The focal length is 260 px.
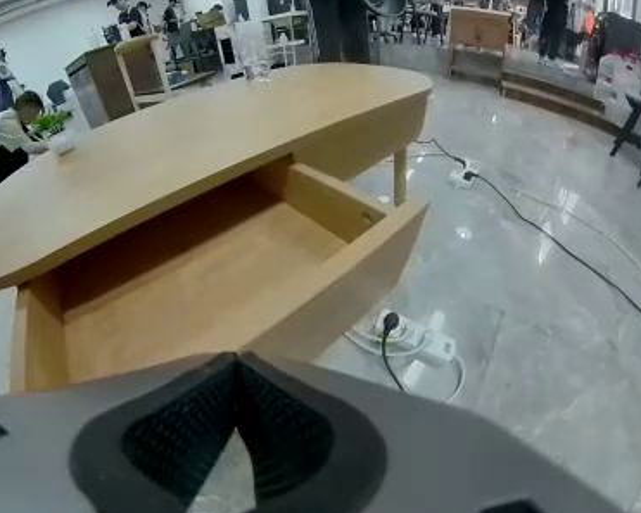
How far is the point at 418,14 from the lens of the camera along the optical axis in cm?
251.1

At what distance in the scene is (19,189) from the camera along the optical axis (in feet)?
0.759

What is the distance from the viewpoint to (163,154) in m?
0.268

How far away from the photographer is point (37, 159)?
0.319m

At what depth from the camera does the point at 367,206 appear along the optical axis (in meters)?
0.248

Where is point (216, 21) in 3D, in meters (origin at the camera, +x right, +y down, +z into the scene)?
(-1.532, -4.069, 3.207)

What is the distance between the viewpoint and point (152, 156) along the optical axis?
0.265 m

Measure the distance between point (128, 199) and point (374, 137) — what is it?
37.8 cm

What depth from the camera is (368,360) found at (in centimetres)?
56.0

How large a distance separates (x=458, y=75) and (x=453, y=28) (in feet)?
1.747

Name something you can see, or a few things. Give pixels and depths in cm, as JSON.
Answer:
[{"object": "coffee table", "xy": [194, 159], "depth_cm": 25.1}]

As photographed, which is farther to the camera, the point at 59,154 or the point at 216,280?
the point at 59,154

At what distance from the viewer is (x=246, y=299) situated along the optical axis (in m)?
0.229

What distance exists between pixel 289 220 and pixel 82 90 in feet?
7.398

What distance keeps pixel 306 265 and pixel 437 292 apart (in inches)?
21.04

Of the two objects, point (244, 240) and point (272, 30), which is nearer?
point (244, 240)

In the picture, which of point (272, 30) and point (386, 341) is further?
point (272, 30)

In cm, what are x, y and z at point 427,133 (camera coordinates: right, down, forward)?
(62.1, -65.3, 137.7)
